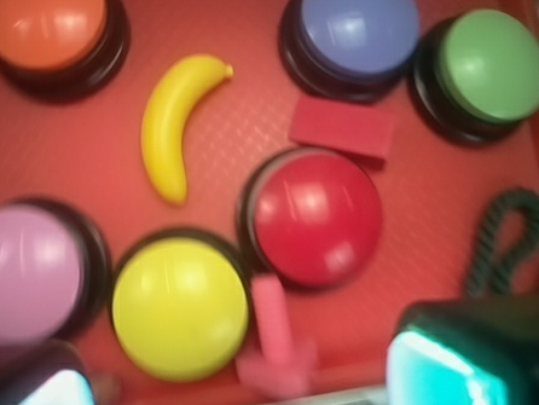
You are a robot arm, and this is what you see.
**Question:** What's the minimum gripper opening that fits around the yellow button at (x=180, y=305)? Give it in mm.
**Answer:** Approx. 72 millimeters

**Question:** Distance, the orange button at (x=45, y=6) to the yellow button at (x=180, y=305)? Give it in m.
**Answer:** Approx. 0.181 meters

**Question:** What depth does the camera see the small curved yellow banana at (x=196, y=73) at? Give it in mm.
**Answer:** Approx. 232 millimeters

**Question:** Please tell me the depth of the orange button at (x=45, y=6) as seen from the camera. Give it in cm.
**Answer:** Approx. 21.3 centimeters

